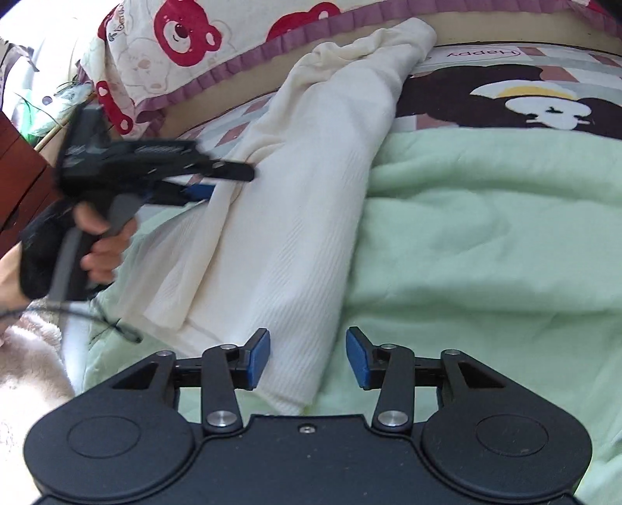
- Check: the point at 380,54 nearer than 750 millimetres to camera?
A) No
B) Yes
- B) Yes
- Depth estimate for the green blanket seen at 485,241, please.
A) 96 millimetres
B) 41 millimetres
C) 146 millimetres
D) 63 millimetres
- C) 146 millimetres
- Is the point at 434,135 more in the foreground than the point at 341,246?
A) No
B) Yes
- A) No
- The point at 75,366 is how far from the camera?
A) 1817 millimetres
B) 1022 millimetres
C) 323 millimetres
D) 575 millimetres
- C) 323 millimetres
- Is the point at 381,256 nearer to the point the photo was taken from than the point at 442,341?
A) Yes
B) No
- B) No
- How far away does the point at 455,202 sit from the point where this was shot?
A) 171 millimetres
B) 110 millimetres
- A) 171 millimetres
